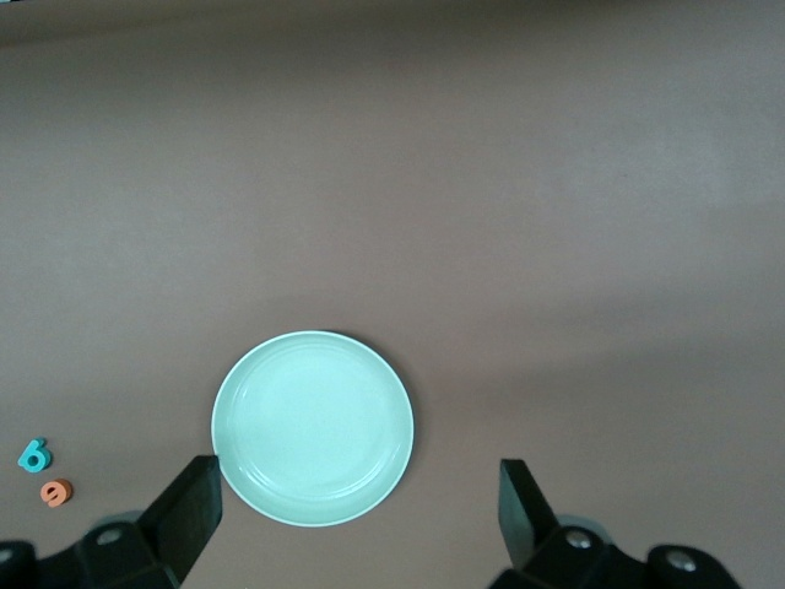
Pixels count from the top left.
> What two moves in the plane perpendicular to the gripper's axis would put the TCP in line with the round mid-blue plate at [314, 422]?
It's 7.0 centimeters to the left and 10.7 centimeters down in the gripper's frame.
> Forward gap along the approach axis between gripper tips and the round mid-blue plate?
Roughly 31.5 centimeters ahead of the tips.
